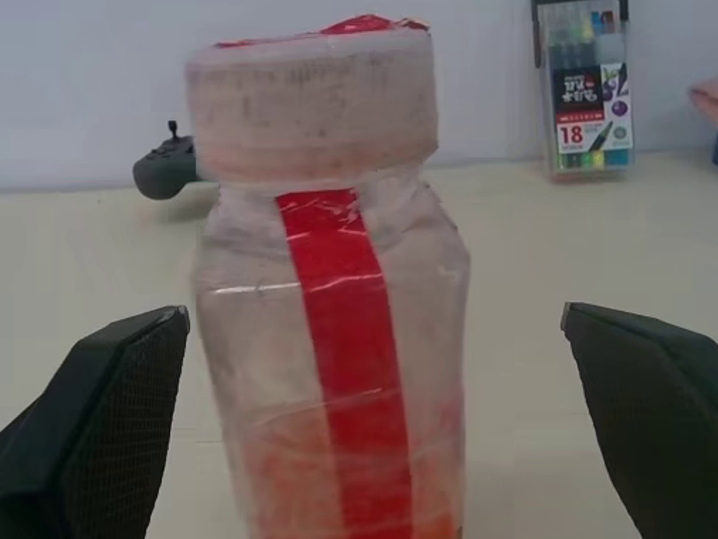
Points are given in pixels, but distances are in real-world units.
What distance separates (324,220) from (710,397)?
5.5cm

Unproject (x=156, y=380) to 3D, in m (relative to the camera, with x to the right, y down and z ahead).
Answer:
(-0.031, 0.017, 0.084)

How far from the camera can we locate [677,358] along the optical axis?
0.243 feet

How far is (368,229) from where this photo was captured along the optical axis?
8.7 centimetres

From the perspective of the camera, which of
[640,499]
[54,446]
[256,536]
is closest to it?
[54,446]

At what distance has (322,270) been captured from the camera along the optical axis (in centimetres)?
8.6

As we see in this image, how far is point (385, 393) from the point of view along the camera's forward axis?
9.6 centimetres

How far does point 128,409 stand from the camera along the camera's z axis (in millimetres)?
72

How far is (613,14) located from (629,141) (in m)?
0.120

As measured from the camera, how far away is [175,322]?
0.302 ft

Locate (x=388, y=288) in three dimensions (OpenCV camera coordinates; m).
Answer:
(0.004, 0.003, 0.089)

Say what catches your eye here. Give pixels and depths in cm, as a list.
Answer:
- bottle [329, 358]: 9.0 cm

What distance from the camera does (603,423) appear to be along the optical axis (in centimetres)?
9.0

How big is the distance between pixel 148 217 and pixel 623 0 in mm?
480

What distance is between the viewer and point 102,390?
2.60 inches

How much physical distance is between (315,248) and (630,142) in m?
0.506

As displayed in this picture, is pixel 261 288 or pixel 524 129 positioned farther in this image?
pixel 524 129

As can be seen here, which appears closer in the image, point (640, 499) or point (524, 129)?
point (640, 499)
